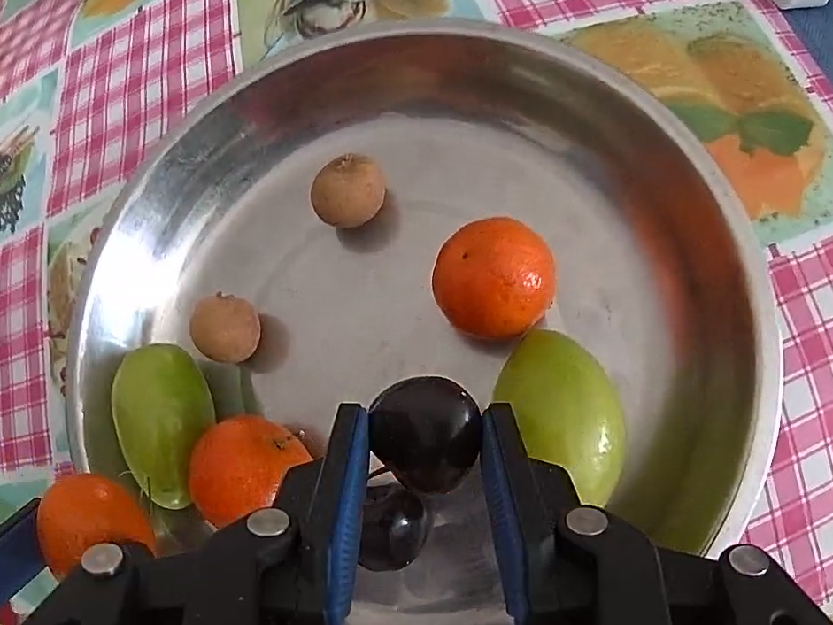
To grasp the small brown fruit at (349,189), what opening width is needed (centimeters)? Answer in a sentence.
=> The span of the small brown fruit at (349,189) from edge to edge is 3 cm.
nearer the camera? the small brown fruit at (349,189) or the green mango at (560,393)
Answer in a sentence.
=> Of the small brown fruit at (349,189) and the green mango at (560,393), the one in front from the camera's view is the green mango.
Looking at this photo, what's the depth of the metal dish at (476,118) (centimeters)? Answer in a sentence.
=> The metal dish at (476,118) has a depth from the camera of 19 cm.
